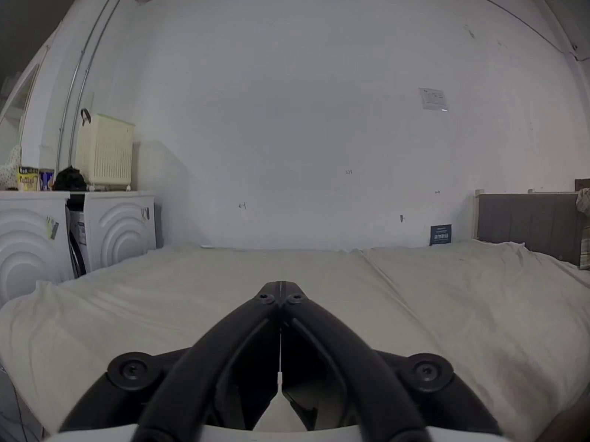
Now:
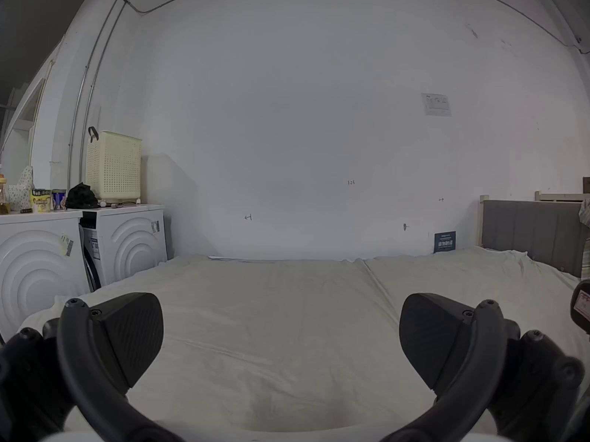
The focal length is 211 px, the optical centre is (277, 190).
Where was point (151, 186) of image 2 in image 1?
[142, 173]
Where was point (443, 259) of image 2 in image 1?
[441, 250]
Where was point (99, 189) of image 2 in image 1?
[89, 173]
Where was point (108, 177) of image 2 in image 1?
[99, 162]
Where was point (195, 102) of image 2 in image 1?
[191, 88]
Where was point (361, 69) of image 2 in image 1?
[360, 62]
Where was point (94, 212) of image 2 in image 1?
[82, 195]
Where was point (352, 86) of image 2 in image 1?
[351, 77]
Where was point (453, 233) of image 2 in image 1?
[448, 227]
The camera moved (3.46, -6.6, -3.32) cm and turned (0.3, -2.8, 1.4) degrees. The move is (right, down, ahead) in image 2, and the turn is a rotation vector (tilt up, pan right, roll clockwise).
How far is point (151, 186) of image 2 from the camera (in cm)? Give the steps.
In image 1: (142, 173)
Lens distortion: too large to triangulate
Depth by eye ≈ 151.9 cm
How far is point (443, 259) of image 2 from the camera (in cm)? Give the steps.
In image 1: (441, 250)
Lens distortion: too large to triangulate
Depth by eye ≈ 90.0 cm
